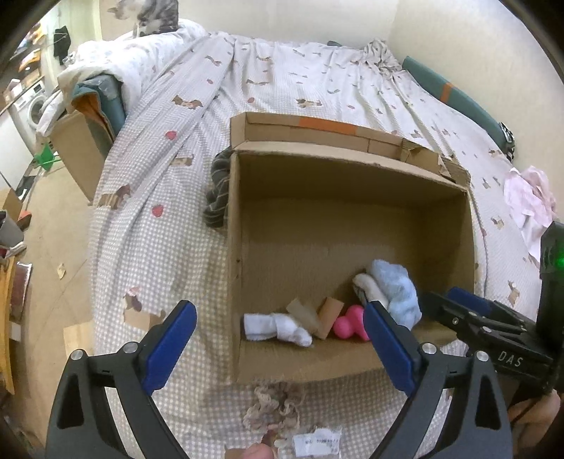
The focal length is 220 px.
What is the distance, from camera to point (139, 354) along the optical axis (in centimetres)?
6.2

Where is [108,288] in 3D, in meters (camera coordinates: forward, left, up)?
(0.224, 0.234, -0.067)

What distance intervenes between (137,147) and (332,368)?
0.456 m

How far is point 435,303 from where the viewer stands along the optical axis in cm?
13.5

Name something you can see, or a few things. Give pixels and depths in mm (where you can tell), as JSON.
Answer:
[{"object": "pink garment", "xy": [529, 201]}, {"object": "open cardboard box", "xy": [353, 177], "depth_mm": 199}, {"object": "pink squishy toy", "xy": [349, 323], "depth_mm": 229}, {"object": "white sock", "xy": [277, 327], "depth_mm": 222}, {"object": "plastic packet", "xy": [317, 441]}, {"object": "fluffy light-blue cloth", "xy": [397, 291], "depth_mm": 204}]

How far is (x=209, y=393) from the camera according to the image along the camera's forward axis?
17.6cm

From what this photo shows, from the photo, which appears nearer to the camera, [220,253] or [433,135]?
[220,253]

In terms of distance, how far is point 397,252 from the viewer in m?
0.278

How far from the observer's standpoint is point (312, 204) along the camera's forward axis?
0.885ft

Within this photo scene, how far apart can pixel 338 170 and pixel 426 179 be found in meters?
0.100

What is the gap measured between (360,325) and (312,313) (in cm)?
5.8

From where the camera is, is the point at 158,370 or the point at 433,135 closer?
the point at 158,370

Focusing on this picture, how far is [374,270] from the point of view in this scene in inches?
9.18

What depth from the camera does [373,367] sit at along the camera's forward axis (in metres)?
0.156

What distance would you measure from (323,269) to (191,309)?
7.22 inches

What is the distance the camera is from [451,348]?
0.216m

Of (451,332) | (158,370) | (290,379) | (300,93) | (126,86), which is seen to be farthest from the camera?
(300,93)

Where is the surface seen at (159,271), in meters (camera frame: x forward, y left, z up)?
(0.250, 0.156, -0.040)
